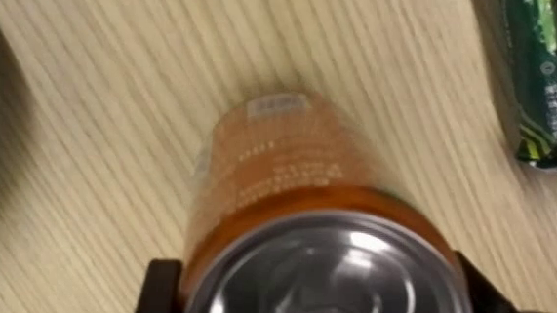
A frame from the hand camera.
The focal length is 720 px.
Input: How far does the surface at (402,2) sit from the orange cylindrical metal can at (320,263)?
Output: Best guess: 12.0 cm.
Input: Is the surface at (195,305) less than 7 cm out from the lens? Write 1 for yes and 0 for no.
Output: 0
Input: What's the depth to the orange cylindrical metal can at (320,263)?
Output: It's 13.9 cm away.
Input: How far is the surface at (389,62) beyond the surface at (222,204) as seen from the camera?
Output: Just about 8.7 cm.
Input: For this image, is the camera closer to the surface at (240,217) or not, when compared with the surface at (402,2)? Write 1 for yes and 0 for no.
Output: 1
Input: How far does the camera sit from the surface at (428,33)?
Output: The camera is 23.7 cm from the surface at (428,33).
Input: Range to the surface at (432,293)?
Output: Its depth is about 13.9 cm.
